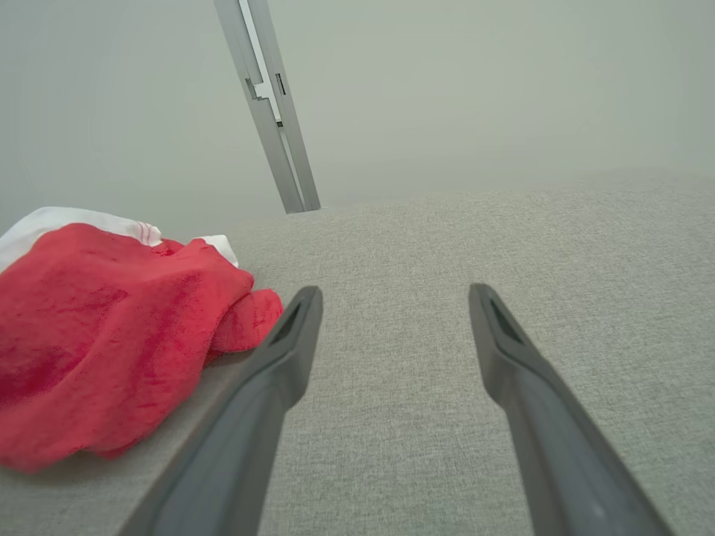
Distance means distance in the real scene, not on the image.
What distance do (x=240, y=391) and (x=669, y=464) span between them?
0.623 feet

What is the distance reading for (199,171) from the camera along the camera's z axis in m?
0.74

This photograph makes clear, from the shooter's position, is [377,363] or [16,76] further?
[16,76]

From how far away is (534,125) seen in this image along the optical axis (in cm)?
65.7

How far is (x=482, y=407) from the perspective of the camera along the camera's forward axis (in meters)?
0.19

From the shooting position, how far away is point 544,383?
7.1cm

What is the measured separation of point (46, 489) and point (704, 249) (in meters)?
0.46

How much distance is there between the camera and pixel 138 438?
20.5 cm

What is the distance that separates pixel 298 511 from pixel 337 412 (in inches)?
1.98

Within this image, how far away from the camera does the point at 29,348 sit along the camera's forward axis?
18.6cm

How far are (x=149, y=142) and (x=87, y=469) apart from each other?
66.5cm

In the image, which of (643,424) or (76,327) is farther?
(76,327)

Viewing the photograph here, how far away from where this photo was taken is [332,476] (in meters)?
0.18

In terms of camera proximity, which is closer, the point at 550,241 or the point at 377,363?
the point at 377,363

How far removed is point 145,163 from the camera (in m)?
0.74

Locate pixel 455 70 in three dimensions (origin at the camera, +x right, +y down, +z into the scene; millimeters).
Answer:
(169, -341, 617)

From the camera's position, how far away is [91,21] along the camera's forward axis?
611mm

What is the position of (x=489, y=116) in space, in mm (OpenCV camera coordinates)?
(242, -278, 653)

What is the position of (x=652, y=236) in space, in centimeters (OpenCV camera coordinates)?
(24.1, -2.6, 28.1)

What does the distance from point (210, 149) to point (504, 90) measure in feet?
1.82

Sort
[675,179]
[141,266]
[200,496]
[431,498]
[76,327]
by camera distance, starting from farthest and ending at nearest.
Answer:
[675,179]
[141,266]
[76,327]
[431,498]
[200,496]

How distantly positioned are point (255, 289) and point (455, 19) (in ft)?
1.81

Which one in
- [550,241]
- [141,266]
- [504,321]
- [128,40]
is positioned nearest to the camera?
[504,321]
